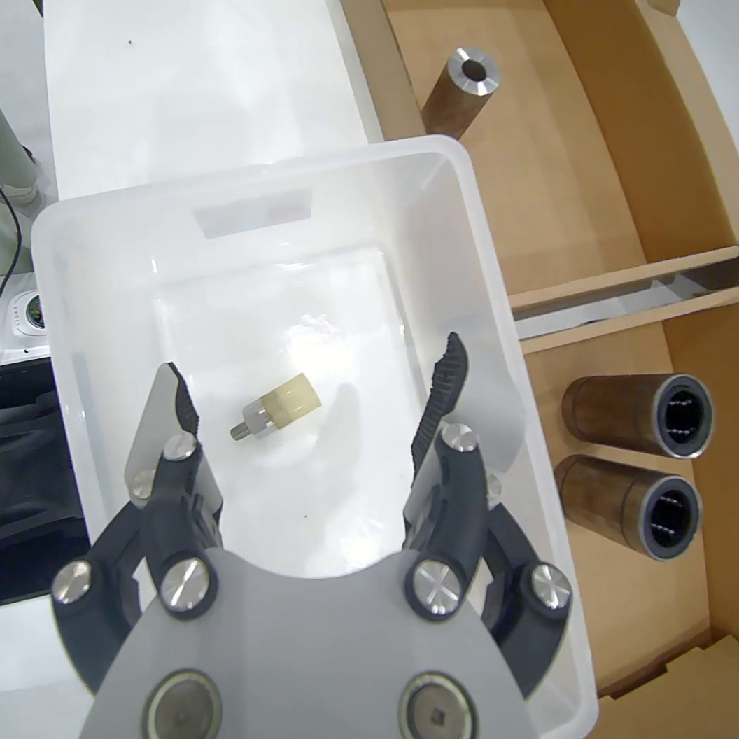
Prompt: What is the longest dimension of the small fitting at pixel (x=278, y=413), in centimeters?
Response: 6.3 centimeters

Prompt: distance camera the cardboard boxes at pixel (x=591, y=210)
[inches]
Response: 10.5 inches

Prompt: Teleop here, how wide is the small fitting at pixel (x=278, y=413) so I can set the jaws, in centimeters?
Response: 2.4 centimeters

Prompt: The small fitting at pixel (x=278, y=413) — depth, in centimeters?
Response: 21.1 centimeters

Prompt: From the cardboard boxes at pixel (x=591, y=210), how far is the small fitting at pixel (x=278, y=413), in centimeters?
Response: 30.3 centimeters

